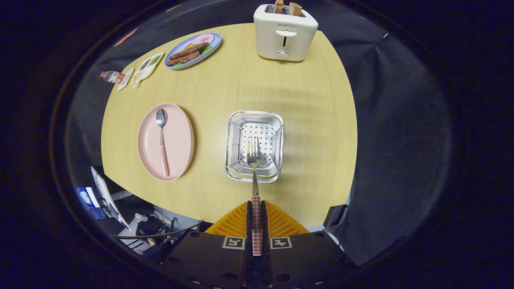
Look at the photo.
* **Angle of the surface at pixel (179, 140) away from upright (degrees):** 88
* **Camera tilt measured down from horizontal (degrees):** 89
